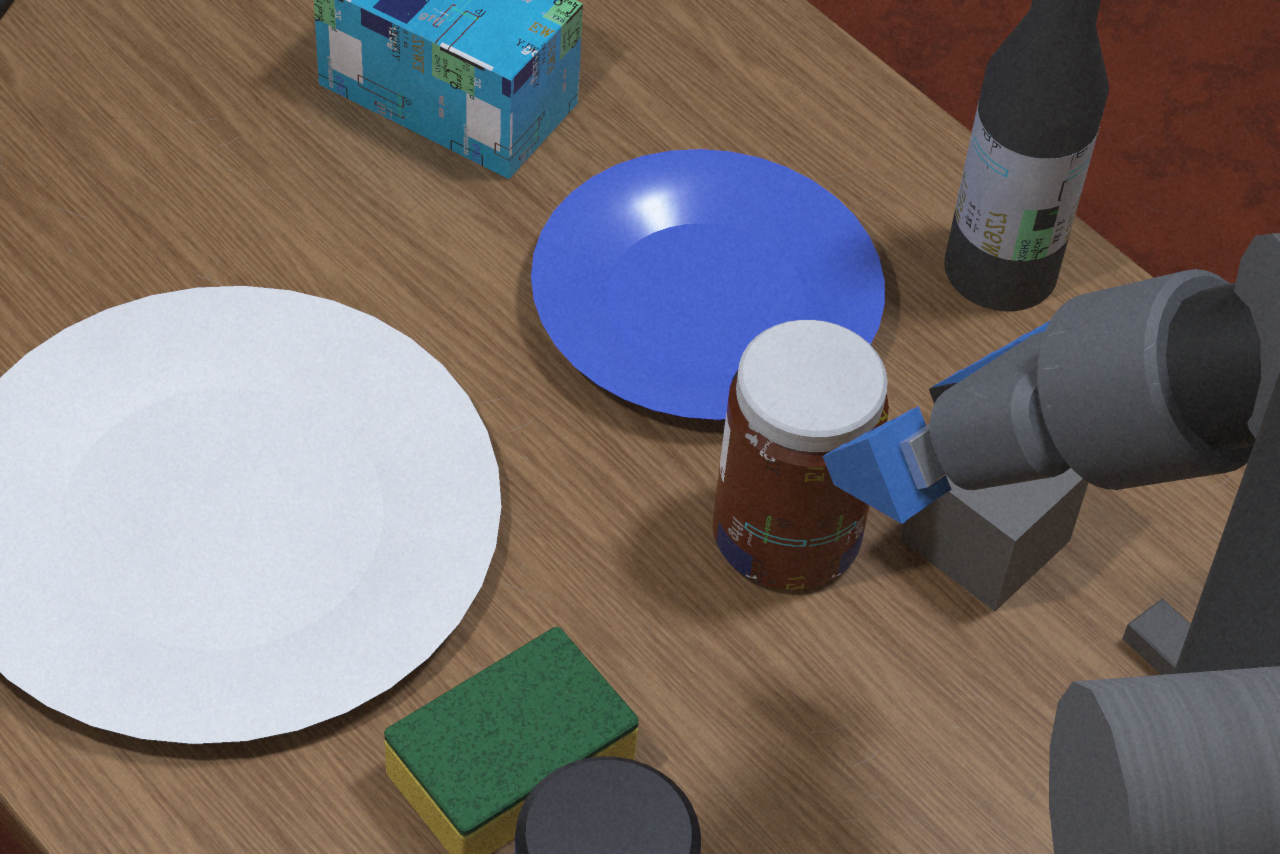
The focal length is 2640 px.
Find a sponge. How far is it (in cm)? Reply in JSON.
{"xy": [504, 740], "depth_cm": 115.4}
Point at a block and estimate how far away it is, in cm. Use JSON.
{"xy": [1158, 636], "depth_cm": 123.2}
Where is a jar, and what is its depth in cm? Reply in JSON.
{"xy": [782, 450], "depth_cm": 117.0}
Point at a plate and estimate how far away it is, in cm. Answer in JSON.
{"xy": [234, 513], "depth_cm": 125.9}
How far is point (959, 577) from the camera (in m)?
1.258
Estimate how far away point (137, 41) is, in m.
1.452
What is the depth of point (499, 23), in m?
1.369
